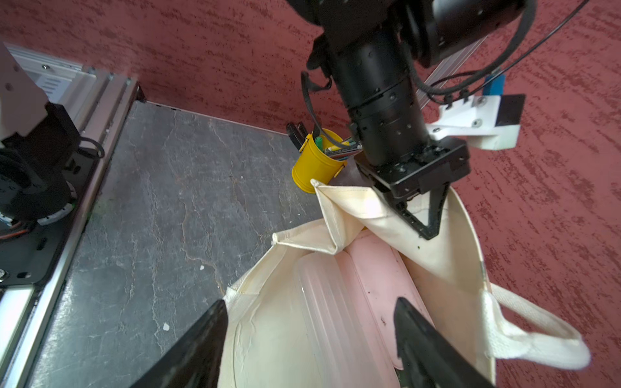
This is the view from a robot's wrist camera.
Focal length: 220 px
- Compared with pixel (x=73, y=159), is pixel (x=484, y=191) farther from the camera? Format: JSON
- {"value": true}
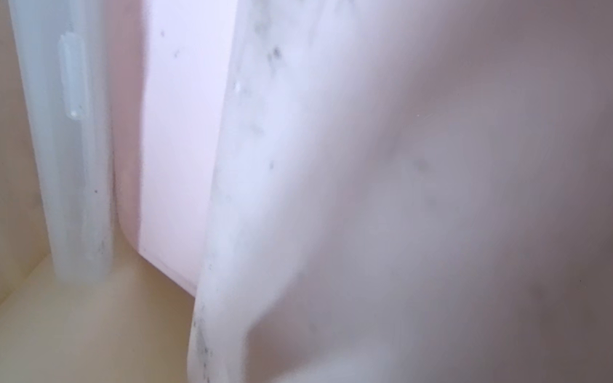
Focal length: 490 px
- Compared with pixel (x=97, y=225), is pixel (x=285, y=51) farther from the camera? Format: JSON
- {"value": false}
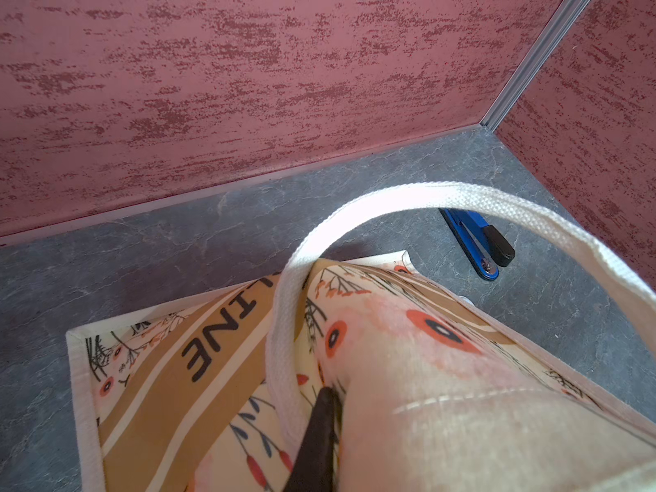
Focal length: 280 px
- Compared with pixel (x=242, y=249), is pixel (x=375, y=126) farther from the camera? Format: JSON
- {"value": true}
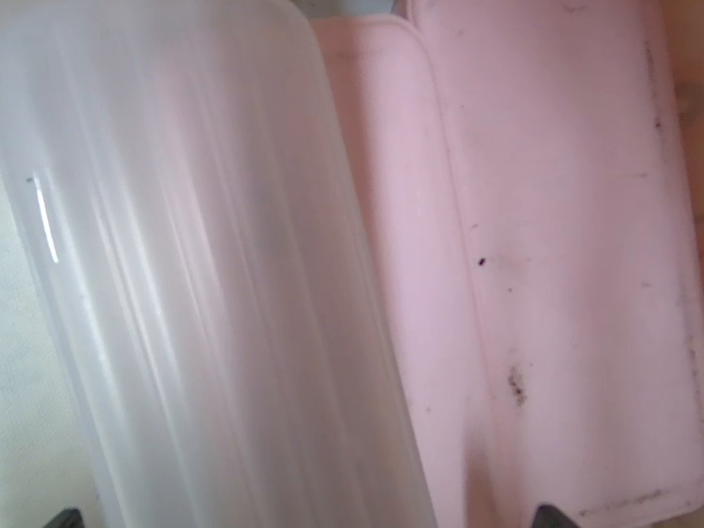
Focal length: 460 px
- Compared with pixel (x=418, y=342), is pixel (x=682, y=498) farther from the camera? Format: JSON
- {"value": true}
